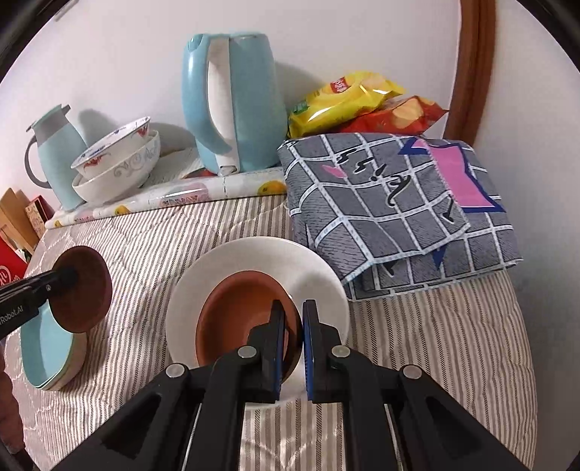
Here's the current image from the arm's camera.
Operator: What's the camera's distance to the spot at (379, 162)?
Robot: 23.0 cm
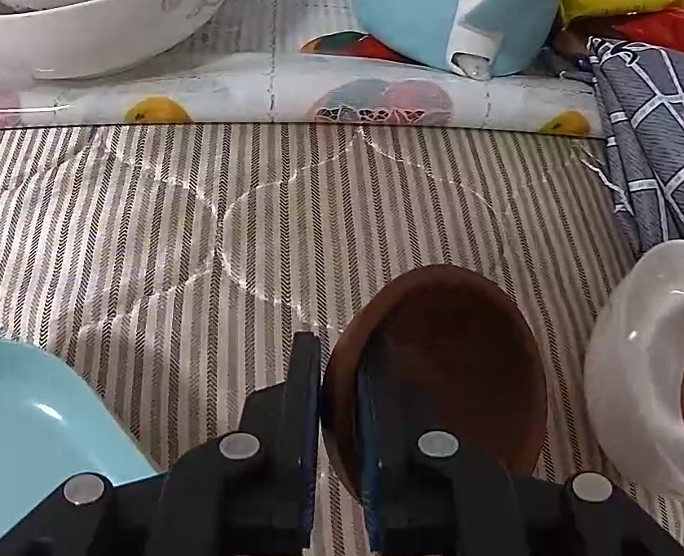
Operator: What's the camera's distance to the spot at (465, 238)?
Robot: 25.5 cm
